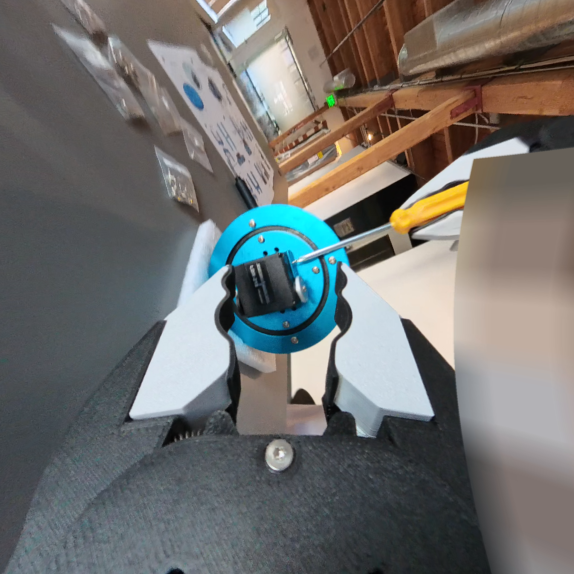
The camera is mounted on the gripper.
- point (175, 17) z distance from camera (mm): 490
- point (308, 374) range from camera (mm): 2713
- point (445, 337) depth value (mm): 2224
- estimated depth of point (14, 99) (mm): 131
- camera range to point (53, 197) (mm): 129
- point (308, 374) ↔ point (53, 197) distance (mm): 2809
